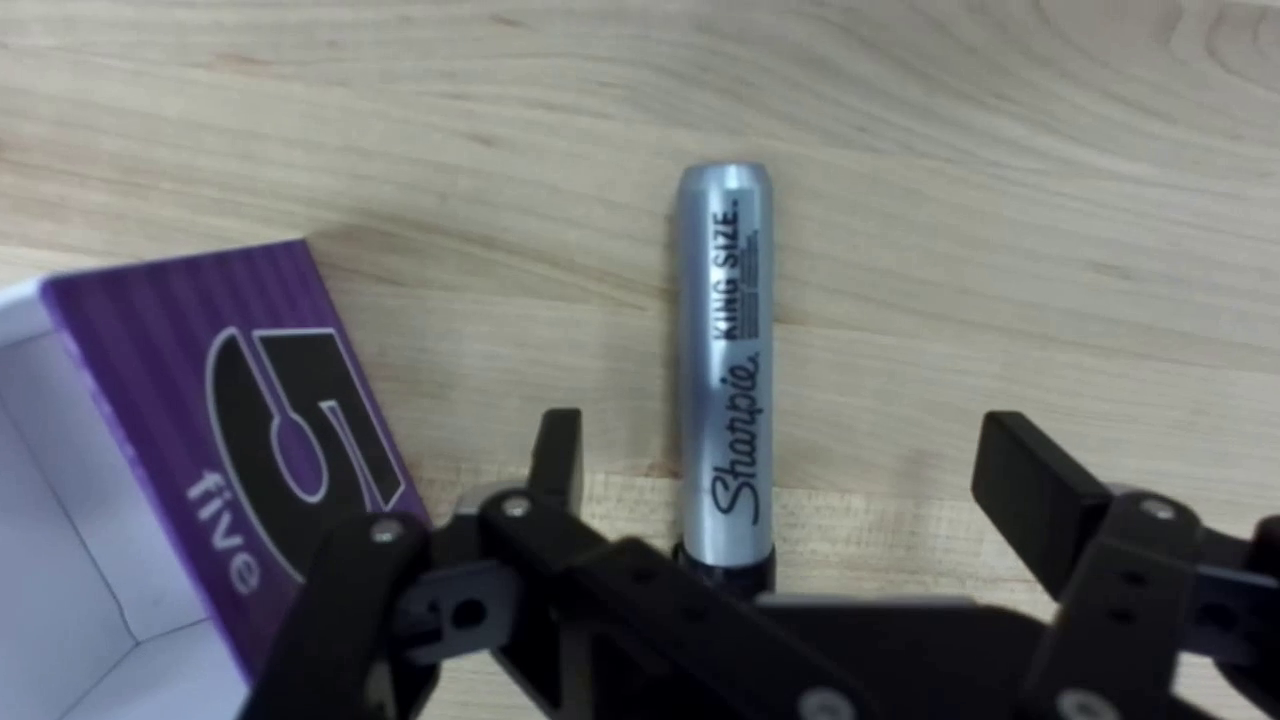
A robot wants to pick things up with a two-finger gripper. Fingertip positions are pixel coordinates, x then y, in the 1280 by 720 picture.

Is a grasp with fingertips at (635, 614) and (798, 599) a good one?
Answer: No

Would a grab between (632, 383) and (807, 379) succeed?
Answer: Yes

